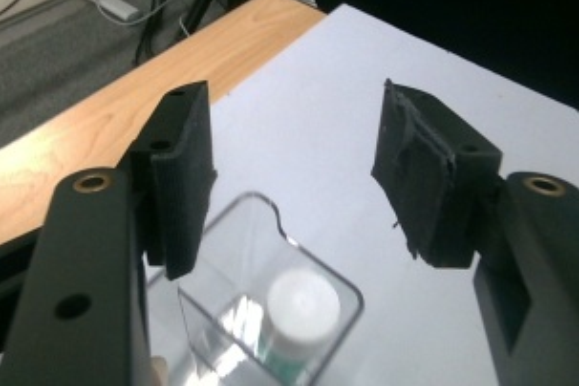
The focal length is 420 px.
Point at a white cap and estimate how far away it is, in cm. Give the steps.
Pixel: (302, 295)
Edge pixels: (266, 313), (339, 313)
Size in pixels = 339 − 266 = 73 px
Real size ≈ 2.5 cm
Depth = focal length × real size ÷ size in pixels = 420 × 2.5 ÷ 73 = 14.4 cm
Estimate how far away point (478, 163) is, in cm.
8.1
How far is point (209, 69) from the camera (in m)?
0.398
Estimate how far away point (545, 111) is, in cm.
36.7
